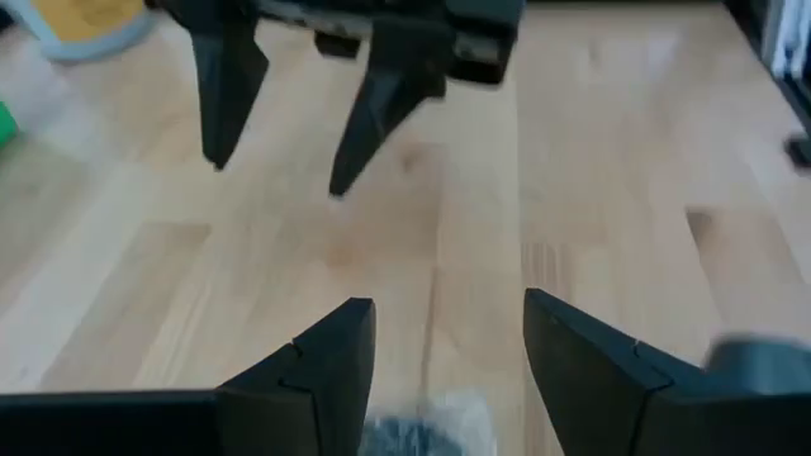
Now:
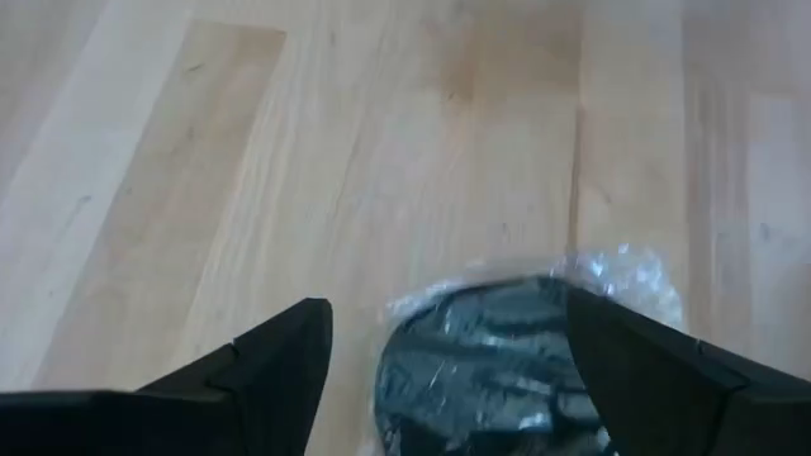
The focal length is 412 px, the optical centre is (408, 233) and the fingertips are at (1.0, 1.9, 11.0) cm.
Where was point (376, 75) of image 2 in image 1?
[276, 254]
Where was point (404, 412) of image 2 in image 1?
out of view
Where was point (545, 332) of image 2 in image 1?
out of view
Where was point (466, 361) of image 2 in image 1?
out of view
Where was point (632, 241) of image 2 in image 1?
[474, 383]
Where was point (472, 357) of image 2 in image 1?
out of view
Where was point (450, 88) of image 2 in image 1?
[332, 260]
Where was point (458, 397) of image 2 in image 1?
out of view
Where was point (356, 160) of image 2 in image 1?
[250, 324]
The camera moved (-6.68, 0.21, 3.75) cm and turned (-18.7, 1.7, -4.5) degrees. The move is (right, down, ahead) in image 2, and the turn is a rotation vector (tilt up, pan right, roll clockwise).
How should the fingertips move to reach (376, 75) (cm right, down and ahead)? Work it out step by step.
In image 1: (276, 254)
Lens distortion: small
Without the rotation = (276, 254) rotated by (18.7, -1.7, 4.5) degrees = (261, 104)
Disparity in x = 261 - 376 = -115 px
Pixels from centre = 261 - 408 = -147 px
Depth = (focal length * move right - pixels from centre * move ahead) / disparity = (412 * (-6.68) - (-147) * 3.75) / (-115) = (-2752.16 - (-551.25)) / (-115) = -2200.91 / (-115) = 19.1 cm
Right of the camera = (x - centre x) * depth / focal length = (376 - 408) * 19.1 / 412 = -1.5 cm
Down from the camera = (y - centre y) * depth / focal length = (75 - 233) * 19.1 / 412 = -7.3 cm
Offset = (right, down, depth) - fingertips = (-1.5, -7.3, 19.1) - (1.0, 1.9, 11.0) = (-2.5, -9.2, 8.1) cm
Between the fingers? no
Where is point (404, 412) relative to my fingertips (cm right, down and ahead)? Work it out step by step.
In image 1: out of view, so can't triangulate
Estimated depth ~ 13.7 cm
Right of the camera = (x - centre x) * depth / focal length = (404 - 408) * 13.7 / 412 = -0.1 cm
Down from the camera = (y - centre y) * depth / focal length = (412 - 233) * 13.7 / 412 = 6.0 cm
Offset = (right, down, depth) - fingertips = (-0.1, 6.0, 13.7) - (1.0, 1.9, 11.0) = (-1.1, 4.1, 2.7) cm
Between the fingers? no
